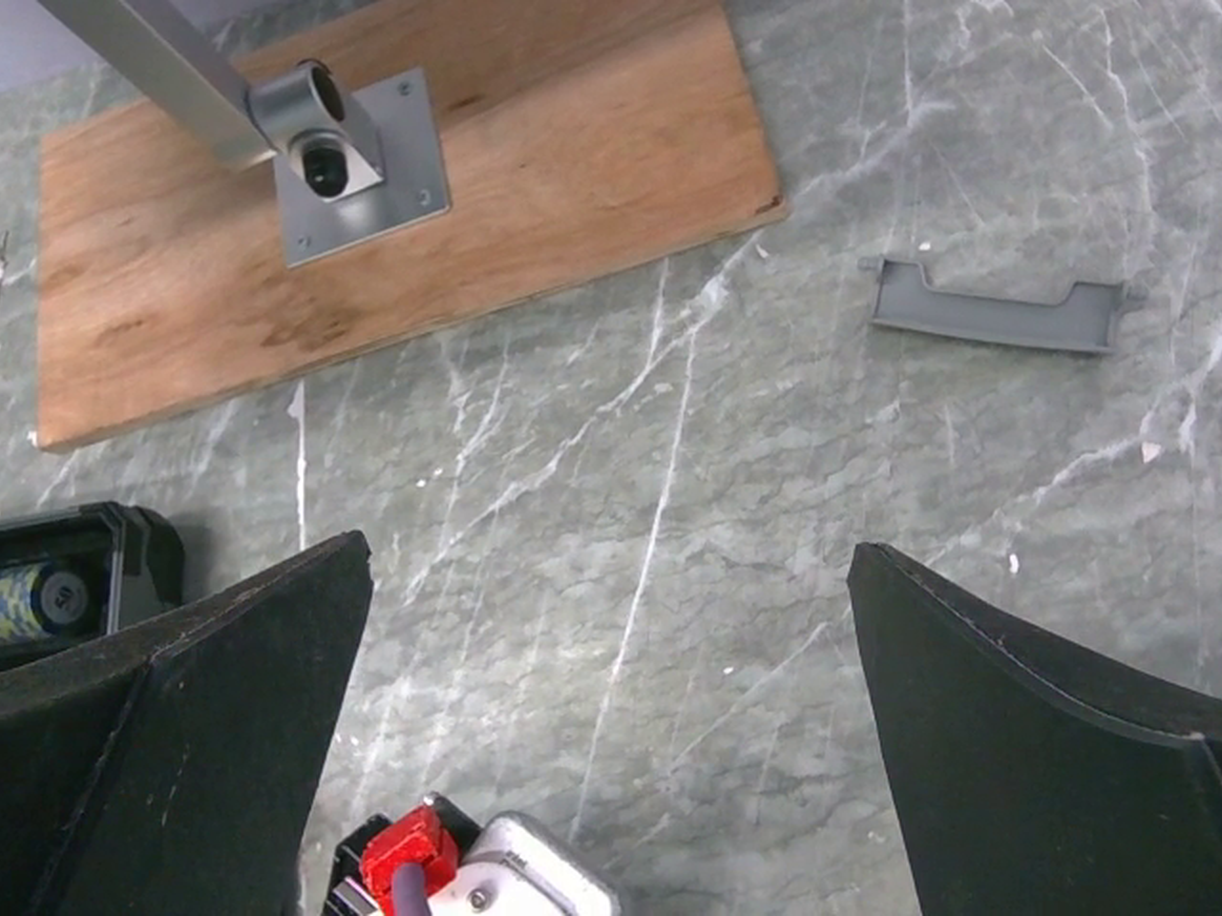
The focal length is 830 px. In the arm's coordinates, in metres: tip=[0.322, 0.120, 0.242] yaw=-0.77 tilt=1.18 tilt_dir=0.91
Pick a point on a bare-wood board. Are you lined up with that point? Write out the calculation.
Bare-wood board: pixel (608, 161)
Spot straight below the gripper: (763, 645)
Gap right in the image ~ -0.068 m
Gap up in the image ~ 0.248 m
Image right, in the arm's axes = (cos(yaw), sin(yaw)) = (cos(-0.77), sin(-0.77)) = (0.718, -0.696)
Image up, in the arm's axes = (-sin(yaw), cos(yaw)) = (0.696, 0.718)
Move = gap right * image right + gap up * image up = -0.068 * (0.718, -0.696) + 0.248 * (0.696, 0.718) = (0.124, 0.225) m
Target = tip + move = (0.322, 0.120) + (0.124, 0.225) = (0.446, 0.345) m
Length of the move = sqrt(0.124**2 + 0.225**2) = 0.257 m
Lined up (within 0.02 m)? 0.257 >= 0.02, so no
